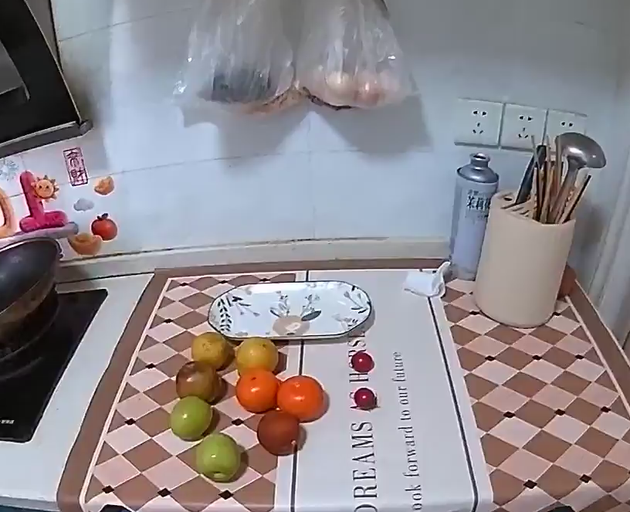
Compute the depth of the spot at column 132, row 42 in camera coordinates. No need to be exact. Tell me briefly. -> Close to 0.77 metres.
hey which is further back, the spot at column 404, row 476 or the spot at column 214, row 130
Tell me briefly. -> The more distant is the spot at column 214, row 130.
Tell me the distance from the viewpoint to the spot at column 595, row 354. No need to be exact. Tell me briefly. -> 0.71 metres, roughly.
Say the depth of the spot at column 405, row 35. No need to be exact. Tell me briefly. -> Its depth is about 0.76 metres.
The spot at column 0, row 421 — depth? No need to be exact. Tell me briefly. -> Around 0.64 metres.
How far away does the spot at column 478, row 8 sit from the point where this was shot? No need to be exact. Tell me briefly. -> 0.72 metres or so.
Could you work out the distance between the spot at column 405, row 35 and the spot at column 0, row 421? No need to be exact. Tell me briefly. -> 0.94 metres
